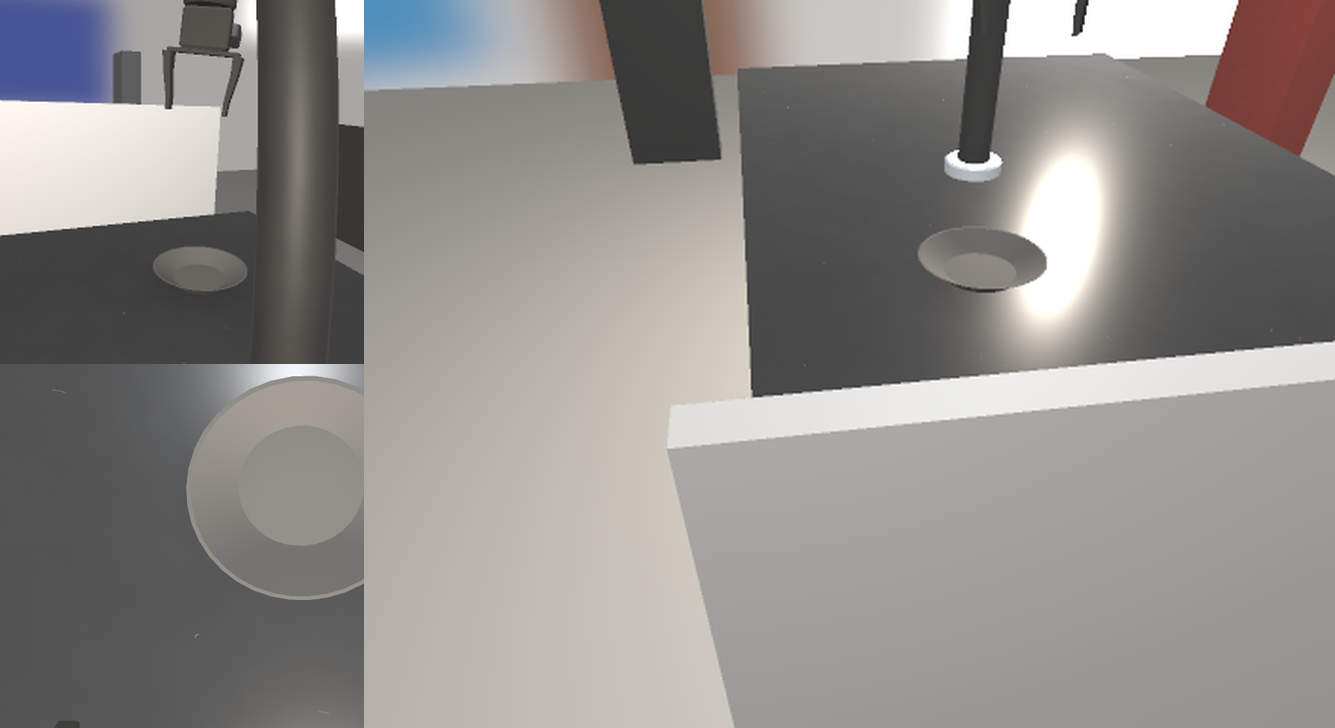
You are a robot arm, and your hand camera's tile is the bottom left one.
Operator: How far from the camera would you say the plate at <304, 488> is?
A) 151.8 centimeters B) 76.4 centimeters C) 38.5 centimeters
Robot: C)
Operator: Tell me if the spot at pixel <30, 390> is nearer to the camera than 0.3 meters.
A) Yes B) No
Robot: B)
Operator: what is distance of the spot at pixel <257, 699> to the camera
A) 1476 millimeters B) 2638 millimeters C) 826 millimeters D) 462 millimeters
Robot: D)
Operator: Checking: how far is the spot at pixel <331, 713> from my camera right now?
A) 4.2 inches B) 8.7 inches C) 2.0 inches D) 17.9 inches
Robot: D)
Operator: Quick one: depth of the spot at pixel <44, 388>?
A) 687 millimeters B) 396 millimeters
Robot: B)
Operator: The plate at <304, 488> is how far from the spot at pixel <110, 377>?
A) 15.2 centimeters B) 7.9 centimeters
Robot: A)
